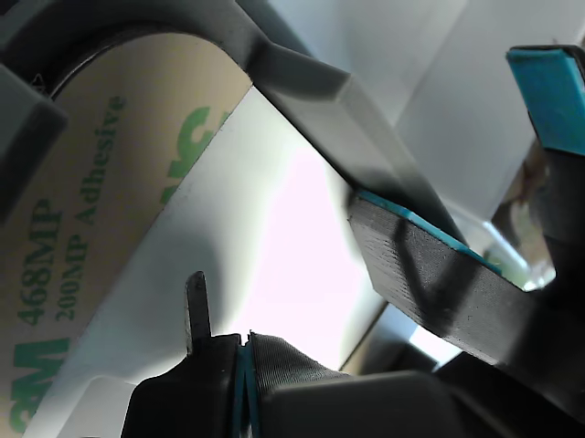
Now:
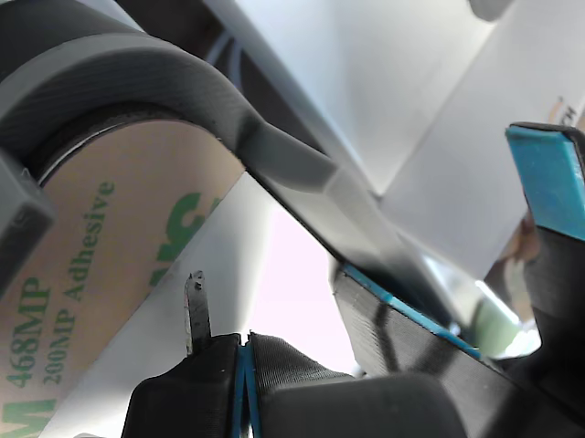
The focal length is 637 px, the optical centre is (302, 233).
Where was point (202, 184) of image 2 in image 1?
[212, 100]
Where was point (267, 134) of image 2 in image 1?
[274, 53]
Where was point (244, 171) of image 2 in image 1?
[252, 85]
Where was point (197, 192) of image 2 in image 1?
[207, 106]
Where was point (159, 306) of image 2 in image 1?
[173, 231]
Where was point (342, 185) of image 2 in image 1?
[353, 93]
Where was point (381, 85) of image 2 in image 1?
[375, 33]
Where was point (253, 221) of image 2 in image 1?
[264, 140]
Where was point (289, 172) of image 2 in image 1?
[299, 84]
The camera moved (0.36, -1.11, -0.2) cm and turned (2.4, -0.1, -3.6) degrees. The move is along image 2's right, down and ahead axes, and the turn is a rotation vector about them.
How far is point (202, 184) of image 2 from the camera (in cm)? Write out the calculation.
In image 1: (212, 100)
Lens distortion: small
Corrected for the turn = (212, 100) rotated by (-2.4, 0.1, 3.6) degrees = (221, 122)
Disparity in y = 122 − 184 = -62 px
Pixels from centre = 122 − 233 = -111 px
Depth = (focal length × move down − pixels from centre × move ahead) / disparity = (637 × (-1.11) − (-111) × (-0.2)) / (-62) = (-707.07 − 22.2) / (-62) = -729.27 / (-62) = 11.8 cm
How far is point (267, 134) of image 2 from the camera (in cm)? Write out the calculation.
In image 1: (274, 53)
Lens distortion: too large to triangulate
Depth ≈ 12.1 cm
